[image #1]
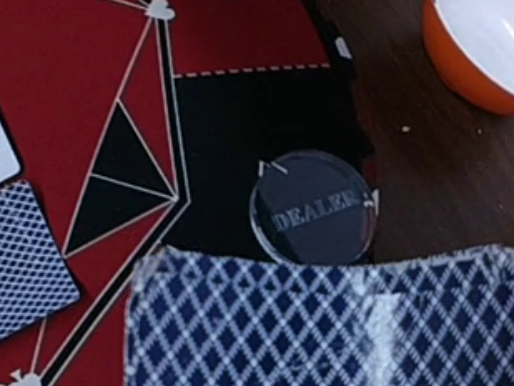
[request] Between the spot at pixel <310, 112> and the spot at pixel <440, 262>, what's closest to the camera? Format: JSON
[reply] {"estimate": "spot at pixel <440, 262>"}
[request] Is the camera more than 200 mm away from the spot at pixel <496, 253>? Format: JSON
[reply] {"estimate": false}
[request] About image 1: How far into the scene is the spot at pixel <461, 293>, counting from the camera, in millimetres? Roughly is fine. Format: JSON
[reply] {"estimate_mm": 71}
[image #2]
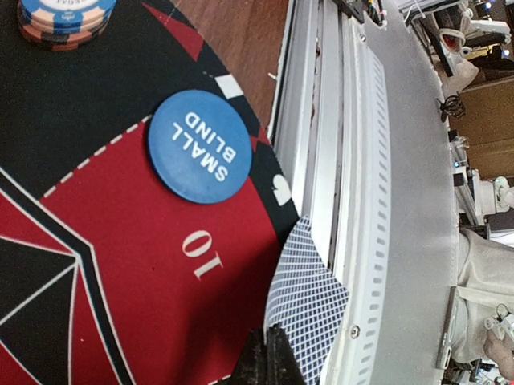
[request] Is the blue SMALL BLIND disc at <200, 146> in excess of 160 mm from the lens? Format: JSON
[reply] {"estimate": false}
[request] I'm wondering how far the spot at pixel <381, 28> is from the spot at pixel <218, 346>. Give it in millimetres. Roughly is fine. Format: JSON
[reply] {"estimate_mm": 414}
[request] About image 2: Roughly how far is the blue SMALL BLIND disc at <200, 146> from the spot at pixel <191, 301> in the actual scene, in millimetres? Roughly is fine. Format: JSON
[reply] {"estimate_mm": 62}
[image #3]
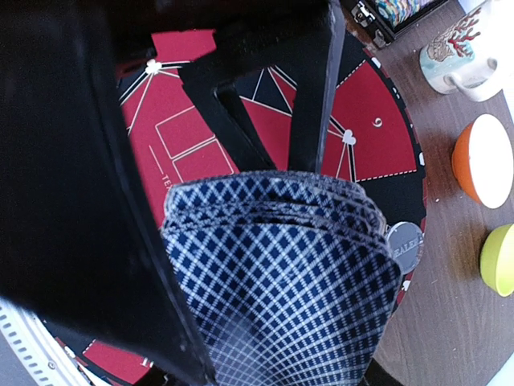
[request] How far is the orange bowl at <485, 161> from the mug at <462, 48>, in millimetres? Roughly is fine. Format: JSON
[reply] {"estimate_mm": 137}
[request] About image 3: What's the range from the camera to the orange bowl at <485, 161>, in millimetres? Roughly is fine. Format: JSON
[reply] {"estimate_mm": 254}
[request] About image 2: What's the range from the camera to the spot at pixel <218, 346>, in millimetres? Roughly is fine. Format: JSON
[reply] {"estimate_mm": 104}
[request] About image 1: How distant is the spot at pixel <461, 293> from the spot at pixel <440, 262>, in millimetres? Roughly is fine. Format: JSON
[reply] {"estimate_mm": 5}
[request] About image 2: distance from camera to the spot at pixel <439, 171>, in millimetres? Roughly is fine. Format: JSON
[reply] {"estimate_mm": 397}
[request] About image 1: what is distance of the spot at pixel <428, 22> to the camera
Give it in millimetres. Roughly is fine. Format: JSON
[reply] {"estimate_mm": 296}
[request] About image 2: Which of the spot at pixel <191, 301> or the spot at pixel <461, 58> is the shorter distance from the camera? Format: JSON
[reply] {"estimate": "spot at pixel <191, 301>"}
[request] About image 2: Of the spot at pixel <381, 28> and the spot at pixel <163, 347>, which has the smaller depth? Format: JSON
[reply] {"estimate": "spot at pixel <163, 347>"}
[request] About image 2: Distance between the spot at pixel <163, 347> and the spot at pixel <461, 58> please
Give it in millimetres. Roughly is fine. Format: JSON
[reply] {"estimate_mm": 1328}
